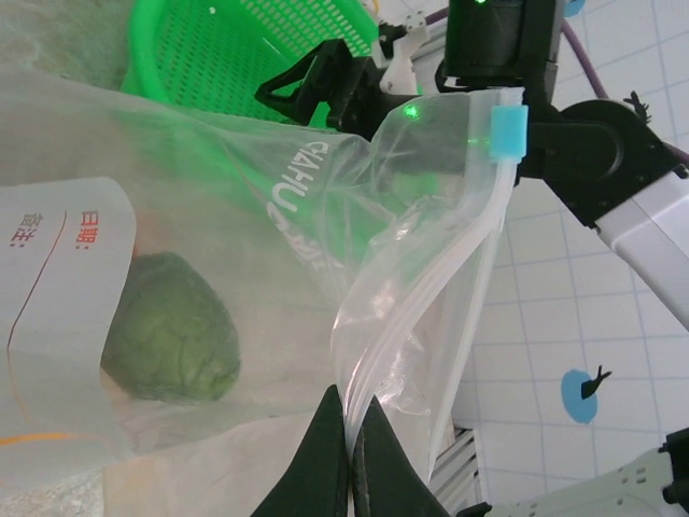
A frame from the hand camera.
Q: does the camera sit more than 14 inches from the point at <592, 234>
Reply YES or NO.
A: YES
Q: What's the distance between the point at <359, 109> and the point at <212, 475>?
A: 12 inches
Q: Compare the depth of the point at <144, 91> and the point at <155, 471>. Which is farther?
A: The point at <155, 471>
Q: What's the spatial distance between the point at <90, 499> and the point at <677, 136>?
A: 31 inches
